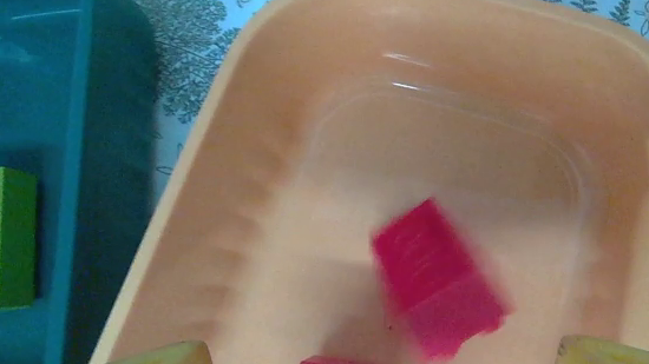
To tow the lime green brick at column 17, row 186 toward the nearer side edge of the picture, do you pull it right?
No
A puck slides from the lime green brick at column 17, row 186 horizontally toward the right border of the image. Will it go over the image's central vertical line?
Yes
